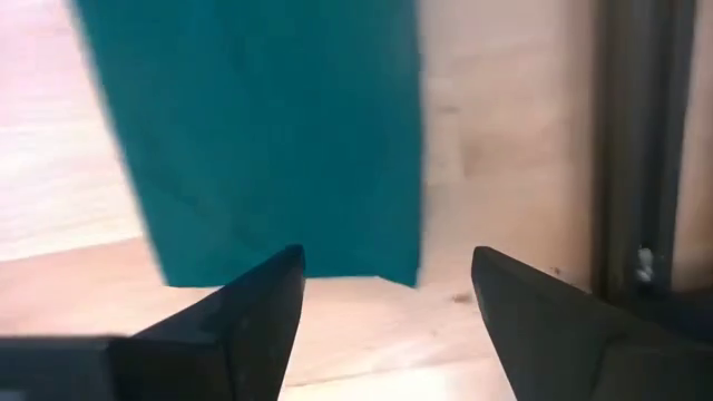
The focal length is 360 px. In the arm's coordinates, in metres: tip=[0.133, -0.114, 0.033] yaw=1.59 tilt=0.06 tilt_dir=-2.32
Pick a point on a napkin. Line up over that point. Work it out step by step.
Napkin: at (269, 134)
Where the gripper would land: (385, 211)
Error right in the picture ≈ -0.046 m
Error up in the picture ≈ 0.031 m
Picture right, in the arm's axes = (cos(yaw), sin(yaw)) = (cos(1.59), sin(1.59)) = (-0.019, 1.000)
Picture up, in the arm's axes = (-sin(yaw), cos(yaw)) = (-1.000, -0.019)
Move = error right * picture right + error up * picture up = -0.046 * (-0.019, 1.000) + 0.031 * (-1.000, -0.019) = (-0.030, -0.047) m
Target = tip + move = (0.133, -0.114) + (-0.030, -0.047) = (0.103, -0.161) m
Distance to move = sqrt((-0.030)^2 + (-0.047)^2) = 0.056 m
Lined up to begin with (within 0.02 m)? 0.056 >= 0.02, so no
